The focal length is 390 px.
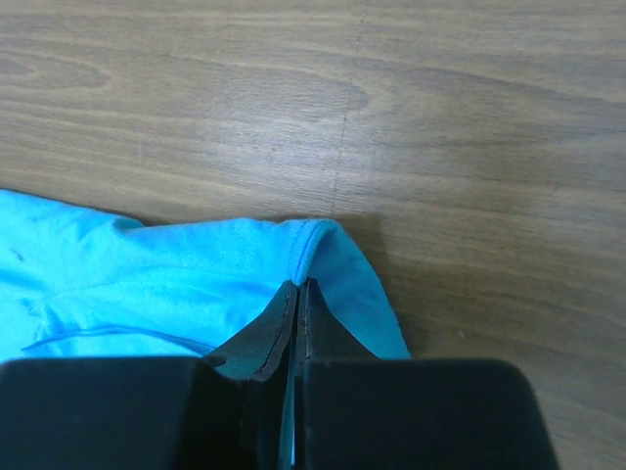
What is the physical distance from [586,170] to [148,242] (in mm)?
199

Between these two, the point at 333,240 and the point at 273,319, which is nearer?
the point at 273,319

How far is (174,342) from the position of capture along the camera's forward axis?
0.21 meters

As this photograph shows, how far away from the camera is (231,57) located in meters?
0.18

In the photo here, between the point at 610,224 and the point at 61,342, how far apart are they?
1.005ft

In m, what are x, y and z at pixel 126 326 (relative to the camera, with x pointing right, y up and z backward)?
(-0.112, -0.053, -0.229)

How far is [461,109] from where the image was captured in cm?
14.2

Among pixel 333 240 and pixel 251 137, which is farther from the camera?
pixel 251 137

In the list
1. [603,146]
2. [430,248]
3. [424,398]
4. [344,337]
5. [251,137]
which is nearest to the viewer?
[424,398]

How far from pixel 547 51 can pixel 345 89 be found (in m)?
0.07

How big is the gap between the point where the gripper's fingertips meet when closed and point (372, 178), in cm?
5.4

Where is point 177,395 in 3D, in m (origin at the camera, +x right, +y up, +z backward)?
(-0.011, -0.013, -0.032)

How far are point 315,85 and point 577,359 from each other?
14.8 cm

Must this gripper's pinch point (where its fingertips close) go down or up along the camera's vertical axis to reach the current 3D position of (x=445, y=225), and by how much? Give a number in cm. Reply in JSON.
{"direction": "up", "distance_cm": 2.4}

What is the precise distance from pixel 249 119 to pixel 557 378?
167 mm

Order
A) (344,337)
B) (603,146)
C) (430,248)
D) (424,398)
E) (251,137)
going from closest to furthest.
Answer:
(424,398)
(344,337)
(603,146)
(430,248)
(251,137)

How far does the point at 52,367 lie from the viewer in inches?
1.33

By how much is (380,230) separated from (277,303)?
0.07 m

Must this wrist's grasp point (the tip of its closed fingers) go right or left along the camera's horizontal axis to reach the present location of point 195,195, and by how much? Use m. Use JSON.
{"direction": "left", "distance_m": 0.057}

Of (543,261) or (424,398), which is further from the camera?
(543,261)

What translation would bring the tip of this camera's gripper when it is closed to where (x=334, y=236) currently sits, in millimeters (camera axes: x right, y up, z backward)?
(13, 20, -6)

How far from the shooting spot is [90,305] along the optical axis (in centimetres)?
23.8

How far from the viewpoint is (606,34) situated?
121mm

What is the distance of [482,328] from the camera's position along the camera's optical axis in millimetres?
154

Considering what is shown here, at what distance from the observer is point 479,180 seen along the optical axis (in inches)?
5.68

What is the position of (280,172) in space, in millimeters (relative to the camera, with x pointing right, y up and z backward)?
(-16, 30, -179)

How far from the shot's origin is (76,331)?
251 mm
